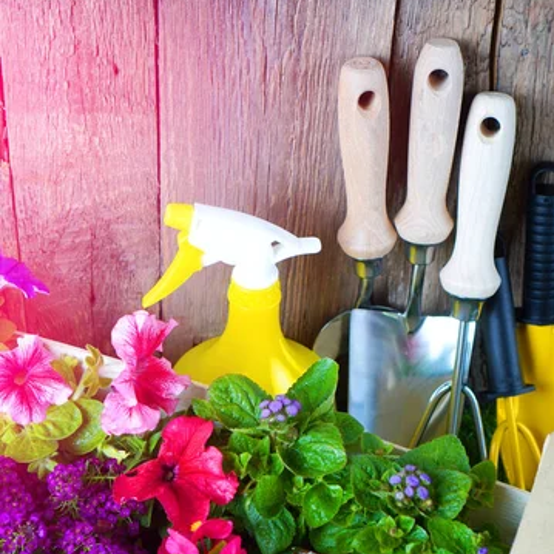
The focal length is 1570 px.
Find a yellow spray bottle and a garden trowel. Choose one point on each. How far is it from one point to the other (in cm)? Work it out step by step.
Yellow spray bottle: pixel (244, 293), depth ~ 96.1 cm
Garden trowel: pixel (422, 224), depth ~ 101.9 cm
Offset across the image ~ 12.2 cm
Depth offset = 101.9 - 96.1 = 5.8 cm
Distance = sqrt(offset across the image**2 + depth offset**2) = sqrt(12.2**2 + 5.8**2) = 13.5 cm
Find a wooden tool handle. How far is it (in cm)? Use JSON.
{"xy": [480, 196], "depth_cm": 99.1}
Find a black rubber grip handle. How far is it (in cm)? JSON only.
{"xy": [502, 337], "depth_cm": 106.8}
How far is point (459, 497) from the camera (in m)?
0.813
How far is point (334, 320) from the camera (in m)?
1.085
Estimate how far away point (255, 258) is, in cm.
94.1
